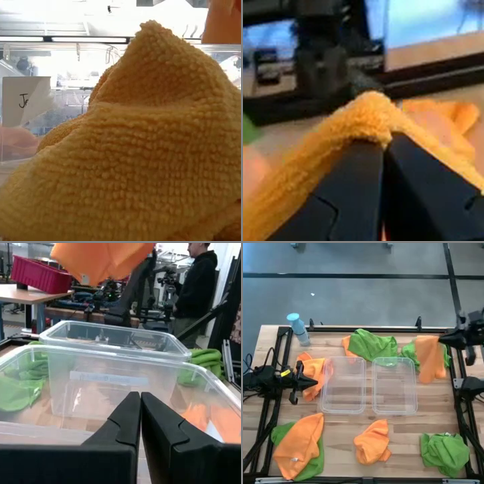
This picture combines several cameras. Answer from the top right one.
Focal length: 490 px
From where the camera stands, is the point at (377, 154) or the point at (448, 119) closer? Tell me briefly.
The point at (377, 154), I think.

Order the point at (459, 2) and the point at (379, 130) by distance to the camera: which is closest? Answer in a sentence.
The point at (379, 130) is nearer.

When you look at this photo, can you tell me which of the two, the point at (421, 205) or the point at (409, 9), is positioned farther away from the camera that took it? Answer in a sentence.
That's the point at (409, 9).

Report the depth value at the point at (415, 12). Tell me briefly.
289.4 cm from the camera.

How far apart, point to point, are the point at (379, 130) and the point at (377, 154)? Tell me briefly.
Roughly 1.1 cm in a straight line.

Report the point-to-point distance between the point at (415, 12) and the point at (459, 2). Answer in a sentence.
I get 26.8 cm.

